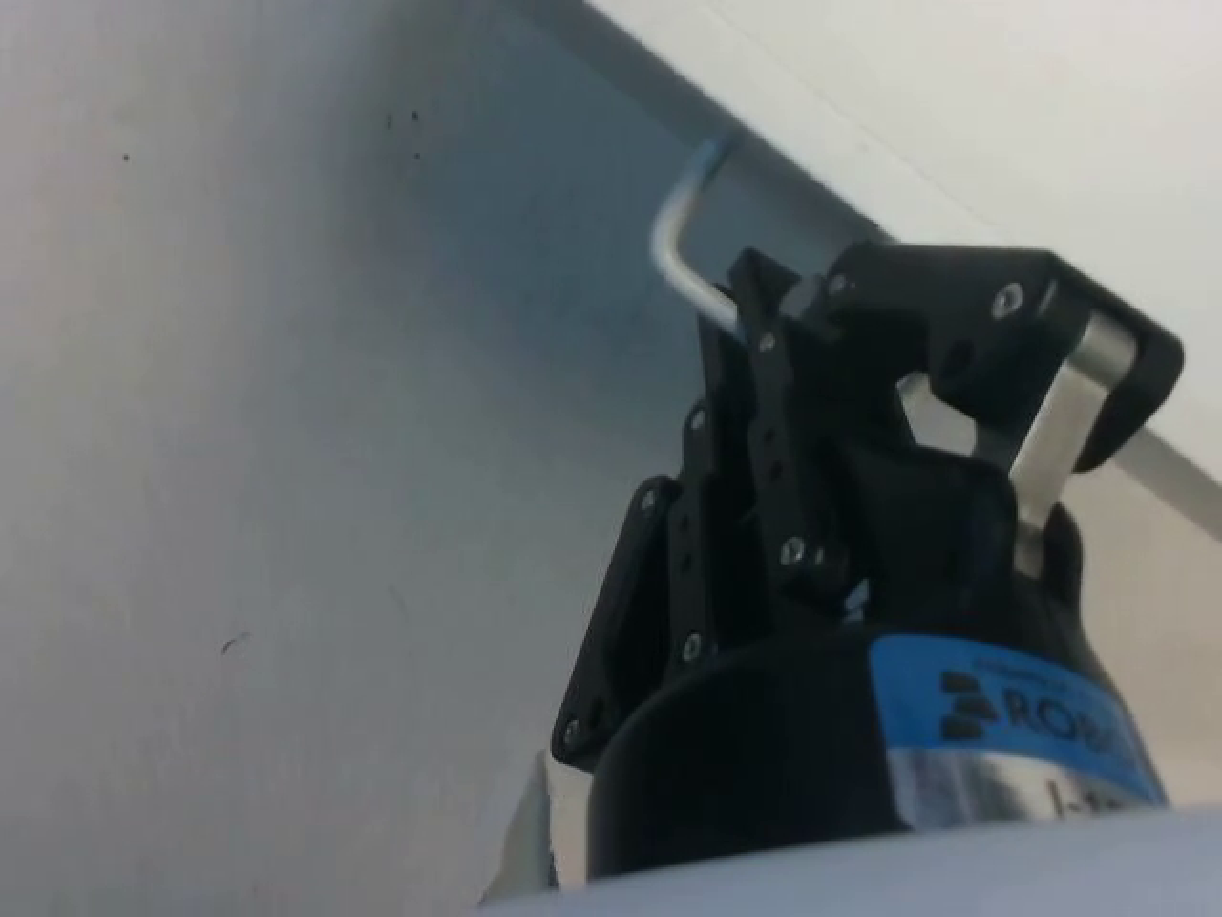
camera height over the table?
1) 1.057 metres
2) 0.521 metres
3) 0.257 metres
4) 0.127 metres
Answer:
2
